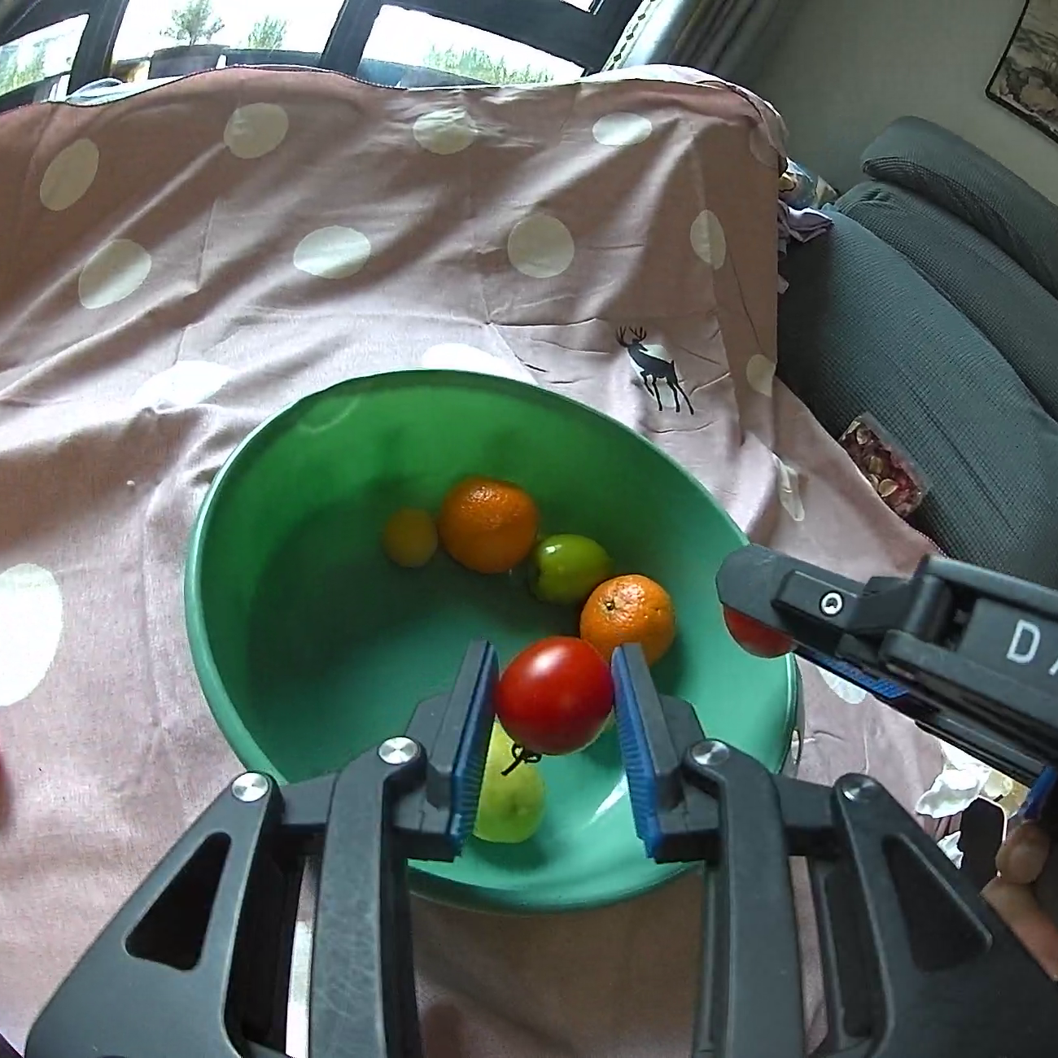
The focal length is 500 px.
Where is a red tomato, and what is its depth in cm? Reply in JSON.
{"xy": [557, 692], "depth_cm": 11.1}
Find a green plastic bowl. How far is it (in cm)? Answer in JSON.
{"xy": [316, 644], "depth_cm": 17.4}
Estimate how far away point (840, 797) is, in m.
0.065
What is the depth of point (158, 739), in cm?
11.7
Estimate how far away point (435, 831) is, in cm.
6.7
